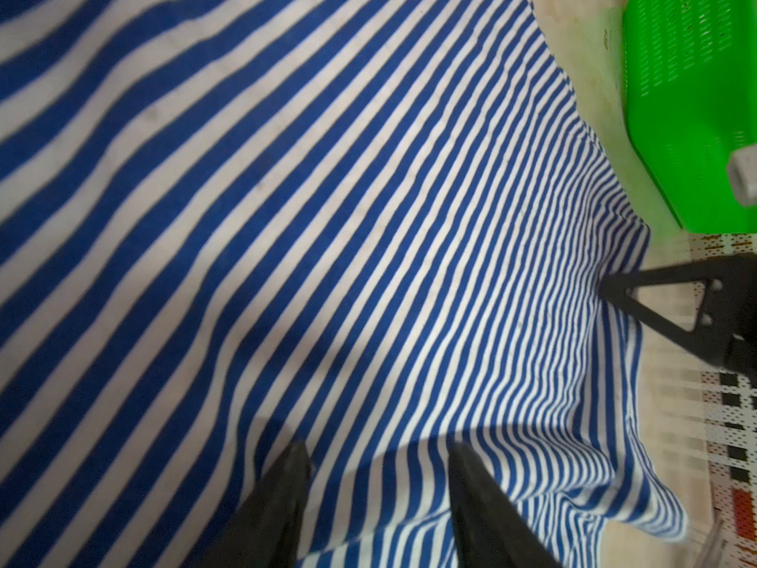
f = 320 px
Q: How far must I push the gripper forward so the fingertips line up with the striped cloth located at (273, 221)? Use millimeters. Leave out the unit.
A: 34
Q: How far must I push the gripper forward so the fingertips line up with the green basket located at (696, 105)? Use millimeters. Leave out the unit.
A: 278
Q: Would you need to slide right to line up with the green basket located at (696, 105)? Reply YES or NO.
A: YES
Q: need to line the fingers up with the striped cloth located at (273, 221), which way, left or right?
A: left
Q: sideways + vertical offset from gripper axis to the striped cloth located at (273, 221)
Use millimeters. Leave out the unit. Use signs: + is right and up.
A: [-30, 59]
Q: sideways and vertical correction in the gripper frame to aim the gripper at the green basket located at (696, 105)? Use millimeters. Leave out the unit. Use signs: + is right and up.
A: [313, 92]
